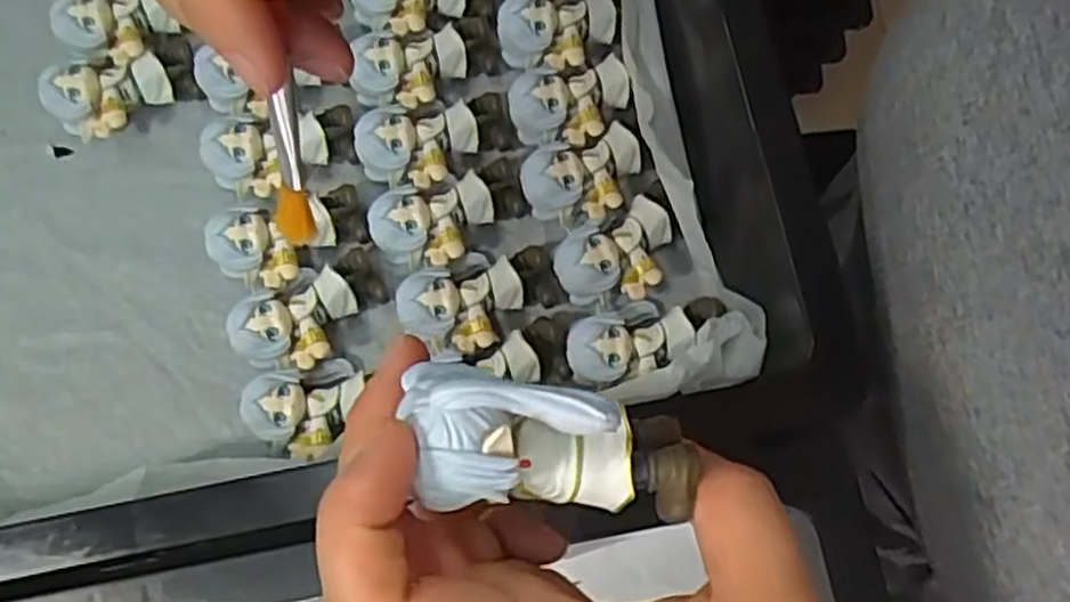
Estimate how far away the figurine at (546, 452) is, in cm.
17.2
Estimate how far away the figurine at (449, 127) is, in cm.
36.2
